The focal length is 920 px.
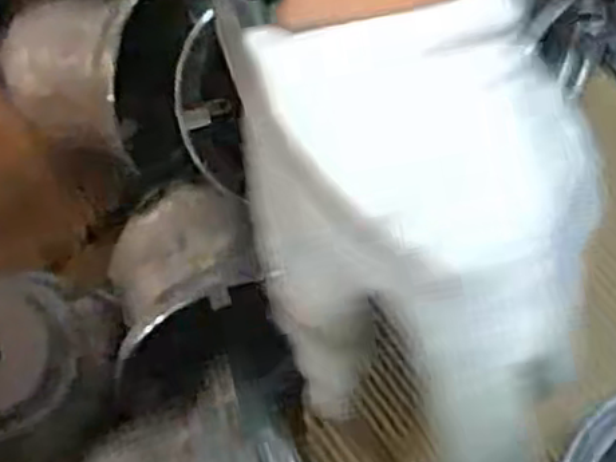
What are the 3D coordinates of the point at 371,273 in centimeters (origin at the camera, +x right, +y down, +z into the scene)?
(1.6, 1.1, 23.4)

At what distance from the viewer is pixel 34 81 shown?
409mm

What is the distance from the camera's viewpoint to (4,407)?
13.84 inches

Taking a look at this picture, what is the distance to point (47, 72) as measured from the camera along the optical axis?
1.326 feet

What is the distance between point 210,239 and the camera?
355 mm

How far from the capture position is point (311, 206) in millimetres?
233

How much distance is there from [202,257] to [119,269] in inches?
1.95

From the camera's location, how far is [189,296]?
33.6cm

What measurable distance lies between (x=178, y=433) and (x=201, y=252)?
6.6 centimetres

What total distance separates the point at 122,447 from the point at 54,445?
0.136ft

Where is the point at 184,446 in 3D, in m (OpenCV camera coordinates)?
(-0.041, 0.073, 0.326)

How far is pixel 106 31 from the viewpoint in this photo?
0.383 metres

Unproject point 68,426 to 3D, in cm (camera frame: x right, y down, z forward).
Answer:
(-8.7, 7.2, 36.3)

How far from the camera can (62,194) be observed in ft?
1.475

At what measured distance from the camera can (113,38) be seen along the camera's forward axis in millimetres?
382

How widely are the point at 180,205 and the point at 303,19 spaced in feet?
0.502

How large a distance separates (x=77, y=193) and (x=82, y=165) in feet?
0.044
